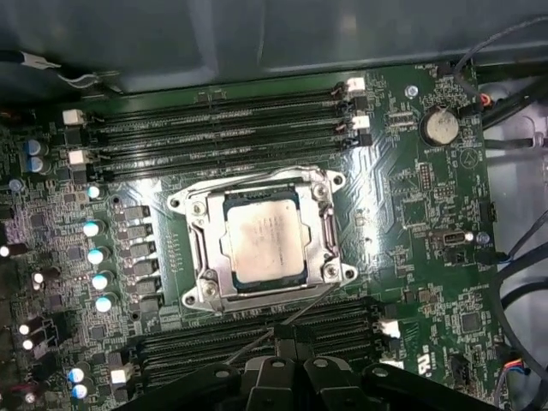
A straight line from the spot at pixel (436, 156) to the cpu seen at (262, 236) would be 0.118 m long.
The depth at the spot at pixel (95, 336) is 0.191 m.
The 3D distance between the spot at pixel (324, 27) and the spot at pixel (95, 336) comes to 0.200 m.
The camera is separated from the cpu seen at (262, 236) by 0.191 m.
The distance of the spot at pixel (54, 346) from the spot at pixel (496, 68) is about 0.324 m.
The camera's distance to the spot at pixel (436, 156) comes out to 0.208 m.
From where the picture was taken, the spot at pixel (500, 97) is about 0.225 m away.
